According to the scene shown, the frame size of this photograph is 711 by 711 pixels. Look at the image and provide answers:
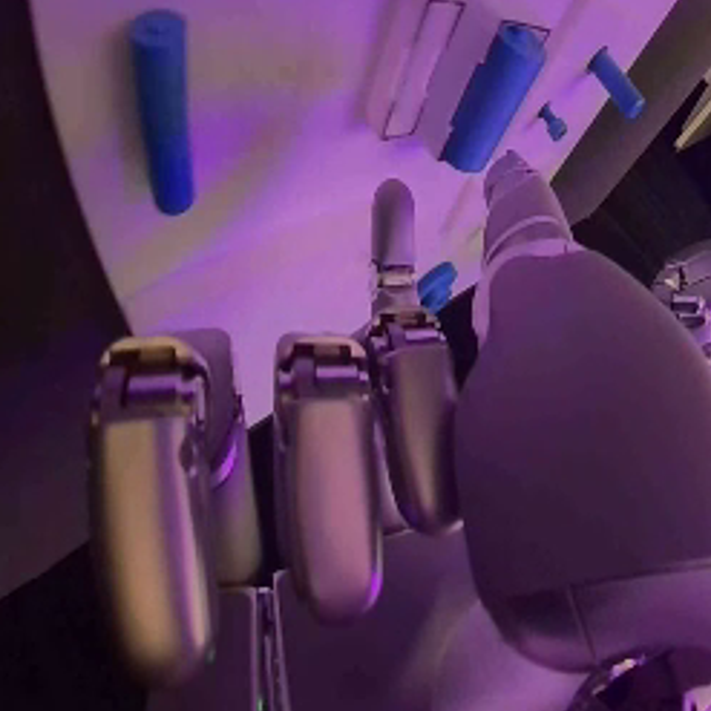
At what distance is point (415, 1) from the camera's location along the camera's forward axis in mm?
108

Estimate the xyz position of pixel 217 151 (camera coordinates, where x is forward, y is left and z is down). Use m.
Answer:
(0.128, 0.052, -0.055)

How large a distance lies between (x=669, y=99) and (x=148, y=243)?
64.2cm

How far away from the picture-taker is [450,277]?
0.359 metres

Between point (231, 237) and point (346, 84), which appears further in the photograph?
point (231, 237)

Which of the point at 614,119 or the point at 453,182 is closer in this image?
the point at 453,182

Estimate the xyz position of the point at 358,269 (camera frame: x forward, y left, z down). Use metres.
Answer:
(0.262, -0.001, -0.047)

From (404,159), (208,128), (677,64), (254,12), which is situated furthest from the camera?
(677,64)

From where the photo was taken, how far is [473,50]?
0.418 ft

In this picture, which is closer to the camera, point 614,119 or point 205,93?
point 205,93

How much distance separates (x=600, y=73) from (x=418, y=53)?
0.530 feet

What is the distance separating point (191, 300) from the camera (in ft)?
0.602

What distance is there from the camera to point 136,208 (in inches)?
4.93

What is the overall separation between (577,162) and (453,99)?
1.053ft

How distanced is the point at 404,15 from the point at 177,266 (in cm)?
12.1

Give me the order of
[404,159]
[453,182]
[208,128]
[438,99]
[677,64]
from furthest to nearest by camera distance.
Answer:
[677,64] > [453,182] > [404,159] > [438,99] > [208,128]

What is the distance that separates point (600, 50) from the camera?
0.183 meters

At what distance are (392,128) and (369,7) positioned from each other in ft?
0.148

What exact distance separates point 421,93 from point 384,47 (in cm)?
2.3

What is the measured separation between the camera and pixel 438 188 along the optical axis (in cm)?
23.9

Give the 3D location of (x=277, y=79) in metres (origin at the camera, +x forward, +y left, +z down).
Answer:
(0.118, 0.030, -0.073)

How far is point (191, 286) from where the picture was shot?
0.575 ft

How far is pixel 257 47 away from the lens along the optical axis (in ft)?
0.346
